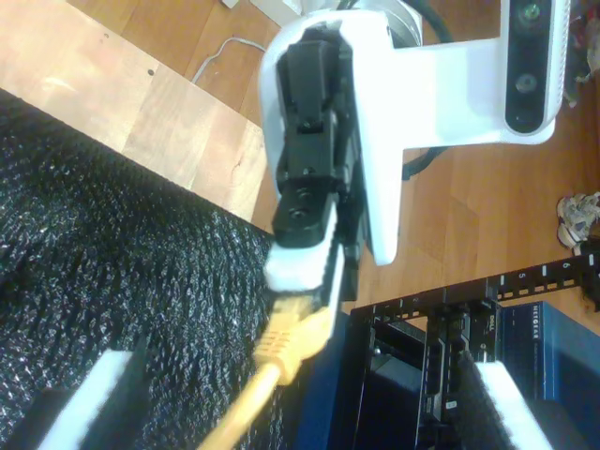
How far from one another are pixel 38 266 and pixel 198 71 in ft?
3.991

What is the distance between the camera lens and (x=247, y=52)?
5.672 ft

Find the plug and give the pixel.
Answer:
[292, 338]

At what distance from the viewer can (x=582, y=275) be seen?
0.504 metres

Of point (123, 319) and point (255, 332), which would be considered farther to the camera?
point (255, 332)

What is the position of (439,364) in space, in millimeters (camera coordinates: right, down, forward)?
(129, 138, 560)

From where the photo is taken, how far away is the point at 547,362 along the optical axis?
500 mm

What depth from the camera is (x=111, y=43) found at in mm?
653

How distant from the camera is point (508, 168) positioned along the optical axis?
8.105 ft

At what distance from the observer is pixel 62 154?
49.5 cm

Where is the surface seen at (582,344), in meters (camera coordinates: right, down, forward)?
(0.260, 0.114, 0.542)

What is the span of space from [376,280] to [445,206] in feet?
1.647

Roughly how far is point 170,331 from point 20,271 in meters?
0.137

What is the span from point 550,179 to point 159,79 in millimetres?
2400

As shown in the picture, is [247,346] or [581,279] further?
[247,346]

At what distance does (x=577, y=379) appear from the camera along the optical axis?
52.2cm

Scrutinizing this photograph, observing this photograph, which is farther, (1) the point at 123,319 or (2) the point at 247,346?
(2) the point at 247,346

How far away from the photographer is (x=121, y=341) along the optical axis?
0.497 meters

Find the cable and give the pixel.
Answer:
[249,409]
